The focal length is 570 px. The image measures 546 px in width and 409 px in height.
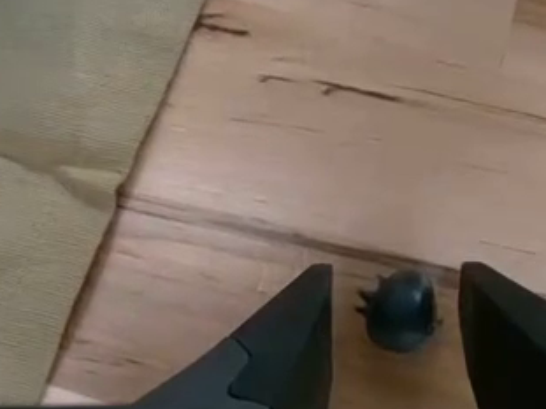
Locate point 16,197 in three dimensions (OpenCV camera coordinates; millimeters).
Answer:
(-53, -2, 129)

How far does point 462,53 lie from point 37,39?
94mm

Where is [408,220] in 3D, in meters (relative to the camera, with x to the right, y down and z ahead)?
(0.029, 0.003, 0.120)

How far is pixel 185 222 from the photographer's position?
12.4cm

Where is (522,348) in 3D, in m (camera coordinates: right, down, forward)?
(0.033, 0.019, 0.073)

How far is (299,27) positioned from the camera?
0.413ft

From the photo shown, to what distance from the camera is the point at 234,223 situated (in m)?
0.123

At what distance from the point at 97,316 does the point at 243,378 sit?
66mm

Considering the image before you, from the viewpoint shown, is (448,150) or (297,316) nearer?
(297,316)

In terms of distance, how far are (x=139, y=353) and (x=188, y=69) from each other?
61 mm

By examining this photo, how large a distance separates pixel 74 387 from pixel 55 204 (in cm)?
3.8

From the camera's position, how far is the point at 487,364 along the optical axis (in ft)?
0.282

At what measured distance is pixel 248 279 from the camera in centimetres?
12.1

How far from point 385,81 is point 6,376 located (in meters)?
0.098

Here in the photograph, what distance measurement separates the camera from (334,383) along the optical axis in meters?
0.113

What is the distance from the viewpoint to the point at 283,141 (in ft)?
0.408

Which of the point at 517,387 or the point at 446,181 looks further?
the point at 446,181

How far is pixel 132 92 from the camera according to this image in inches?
5.03

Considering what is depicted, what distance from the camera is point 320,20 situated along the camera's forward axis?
12.5 cm

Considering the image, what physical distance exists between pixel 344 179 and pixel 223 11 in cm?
4.6
